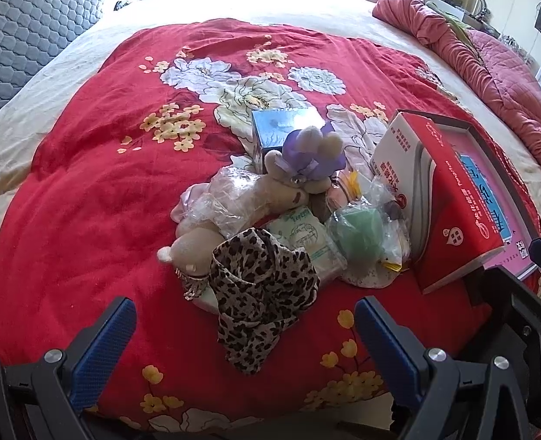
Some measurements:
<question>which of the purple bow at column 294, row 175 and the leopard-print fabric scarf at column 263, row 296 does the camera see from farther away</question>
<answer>purple bow</answer>
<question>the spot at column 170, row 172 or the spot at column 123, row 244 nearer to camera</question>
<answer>spot at column 123, row 244</answer>
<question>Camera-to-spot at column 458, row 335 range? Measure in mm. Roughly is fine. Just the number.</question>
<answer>236</answer>
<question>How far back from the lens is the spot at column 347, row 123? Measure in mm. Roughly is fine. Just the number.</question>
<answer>359</answer>
